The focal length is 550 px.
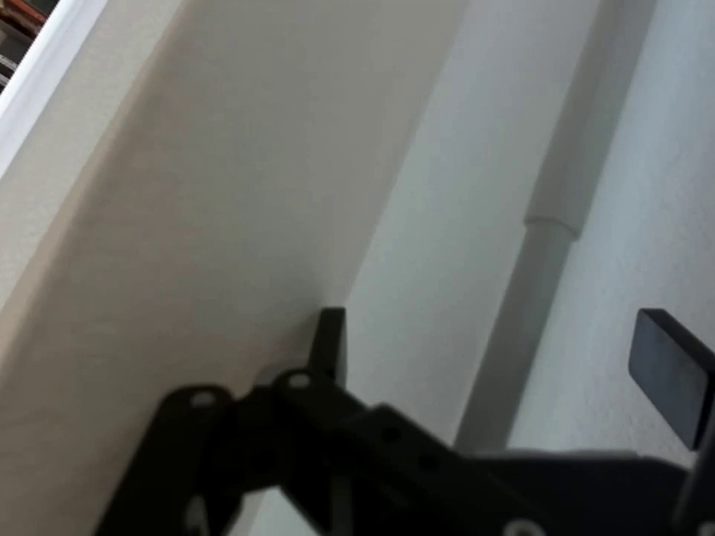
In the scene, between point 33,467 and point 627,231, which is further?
point 627,231

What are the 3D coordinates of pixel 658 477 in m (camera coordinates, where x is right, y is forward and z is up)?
(0.050, 0.088, -0.035)

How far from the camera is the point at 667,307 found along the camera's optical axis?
0.203 m

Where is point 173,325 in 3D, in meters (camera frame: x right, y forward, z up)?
(-0.040, 0.120, -0.012)

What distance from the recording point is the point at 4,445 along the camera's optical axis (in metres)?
0.101

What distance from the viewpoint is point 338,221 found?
0.149m

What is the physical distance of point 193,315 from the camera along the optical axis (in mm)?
123

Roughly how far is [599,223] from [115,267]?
0.203 meters

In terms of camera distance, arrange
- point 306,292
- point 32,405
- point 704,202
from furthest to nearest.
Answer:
point 704,202 > point 306,292 > point 32,405

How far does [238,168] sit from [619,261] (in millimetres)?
171

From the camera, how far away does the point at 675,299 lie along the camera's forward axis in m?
0.202

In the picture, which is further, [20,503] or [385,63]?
[385,63]

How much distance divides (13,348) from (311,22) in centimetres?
9.3

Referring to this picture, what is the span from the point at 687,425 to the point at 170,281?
12.5 cm

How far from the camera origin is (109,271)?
0.108 metres

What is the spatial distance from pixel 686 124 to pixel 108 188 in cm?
23.0

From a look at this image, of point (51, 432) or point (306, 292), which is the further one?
point (306, 292)

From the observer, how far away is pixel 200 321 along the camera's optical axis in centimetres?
12.5

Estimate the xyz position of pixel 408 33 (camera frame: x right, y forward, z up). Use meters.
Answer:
(0.014, 0.153, 0.066)

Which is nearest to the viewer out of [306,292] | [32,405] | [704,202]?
[32,405]

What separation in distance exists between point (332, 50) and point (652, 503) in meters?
0.117

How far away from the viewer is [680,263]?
20.7 cm

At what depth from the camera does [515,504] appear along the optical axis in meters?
0.073
